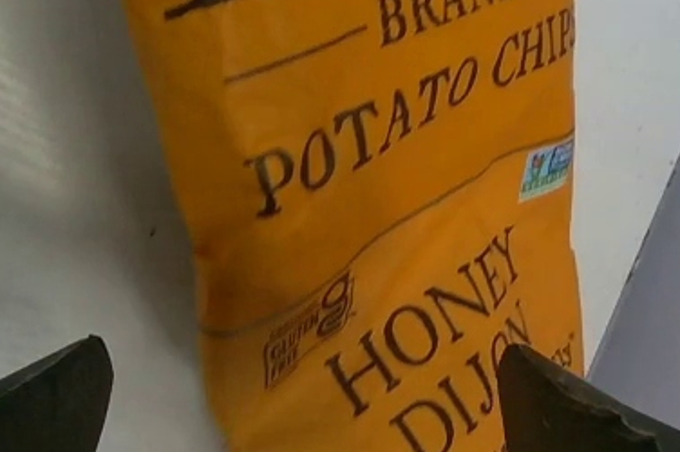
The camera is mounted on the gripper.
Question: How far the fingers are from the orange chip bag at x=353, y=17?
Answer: 2.8 inches

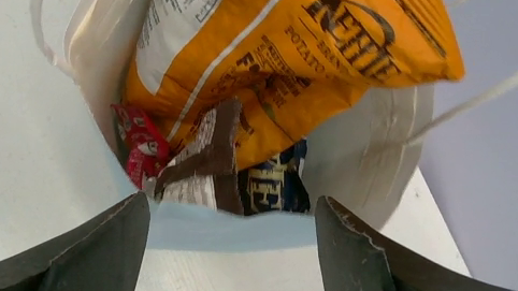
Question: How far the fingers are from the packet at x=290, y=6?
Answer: 4.0 inches

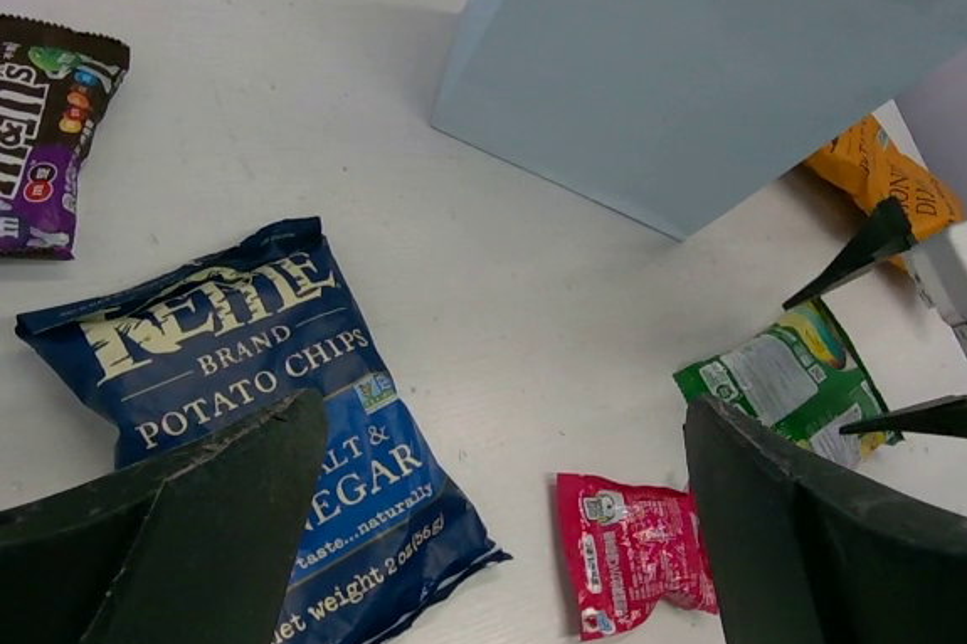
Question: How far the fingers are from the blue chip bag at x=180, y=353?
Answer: 7.4 inches

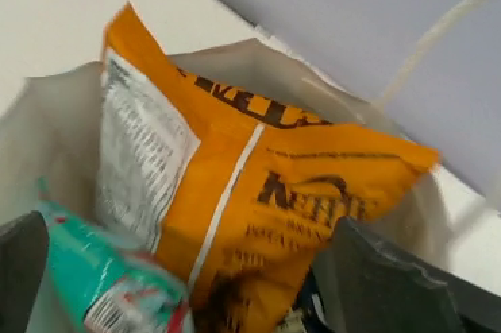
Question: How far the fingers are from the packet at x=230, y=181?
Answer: 2.7 inches

